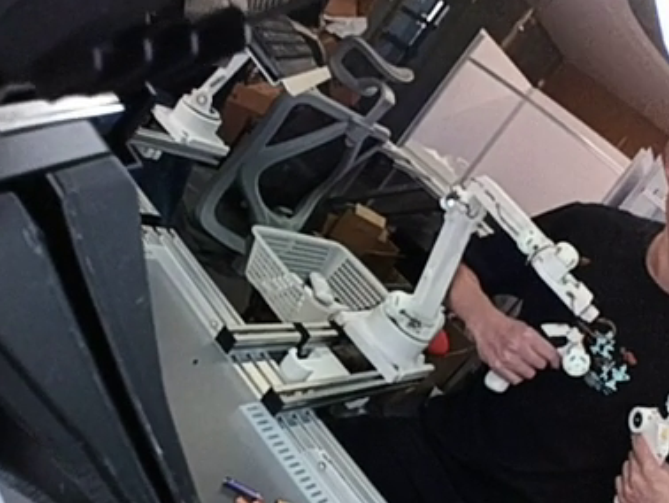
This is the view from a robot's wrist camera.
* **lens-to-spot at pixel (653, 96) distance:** 4.86 metres
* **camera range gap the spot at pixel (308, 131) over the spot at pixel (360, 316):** 0.76 metres
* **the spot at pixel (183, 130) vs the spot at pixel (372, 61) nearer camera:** The spot at pixel (183, 130)
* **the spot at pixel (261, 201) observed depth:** 1.89 metres
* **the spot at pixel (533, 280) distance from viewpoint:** 0.95 metres
